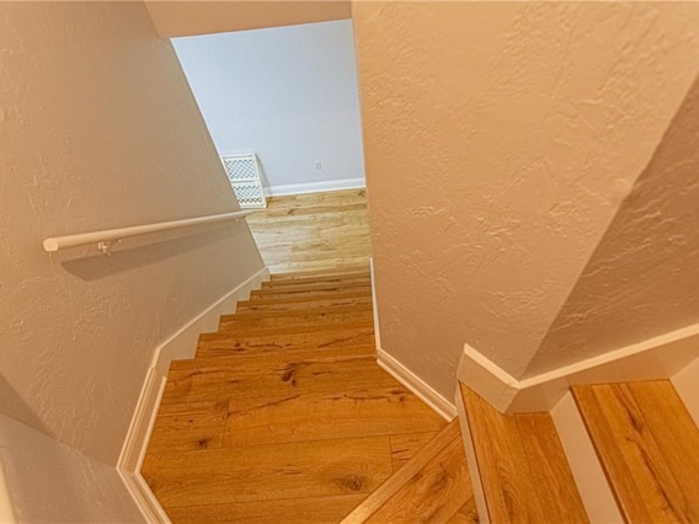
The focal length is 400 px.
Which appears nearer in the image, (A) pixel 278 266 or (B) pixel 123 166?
(B) pixel 123 166

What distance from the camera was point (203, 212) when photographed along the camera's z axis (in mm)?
2221

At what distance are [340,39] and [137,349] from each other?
11.5ft

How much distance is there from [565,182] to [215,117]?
180 inches

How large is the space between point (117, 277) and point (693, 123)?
1440 mm

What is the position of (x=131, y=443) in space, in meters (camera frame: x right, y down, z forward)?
(-0.68, 0.56, 1.25)

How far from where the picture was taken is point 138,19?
164 centimetres

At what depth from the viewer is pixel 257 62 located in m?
4.00

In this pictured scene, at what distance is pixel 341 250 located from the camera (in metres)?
4.39

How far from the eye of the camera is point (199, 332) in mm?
2006

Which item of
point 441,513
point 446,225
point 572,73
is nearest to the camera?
point 572,73

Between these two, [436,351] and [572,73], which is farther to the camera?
[436,351]

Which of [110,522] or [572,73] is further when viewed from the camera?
[110,522]

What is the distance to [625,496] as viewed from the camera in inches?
29.8

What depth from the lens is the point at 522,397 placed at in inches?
39.3

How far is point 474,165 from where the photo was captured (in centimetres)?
72

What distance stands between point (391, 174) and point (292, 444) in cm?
92

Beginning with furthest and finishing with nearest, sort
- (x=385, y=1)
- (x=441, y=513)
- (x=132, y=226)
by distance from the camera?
1. (x=132, y=226)
2. (x=441, y=513)
3. (x=385, y=1)

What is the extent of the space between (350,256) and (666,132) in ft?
12.6

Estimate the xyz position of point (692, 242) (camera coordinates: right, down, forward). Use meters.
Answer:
(0.52, -0.03, 0.59)

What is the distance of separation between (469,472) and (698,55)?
1085 millimetres

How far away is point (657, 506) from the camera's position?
74cm

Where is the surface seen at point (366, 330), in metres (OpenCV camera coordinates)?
(0.07, 0.30, 1.75)
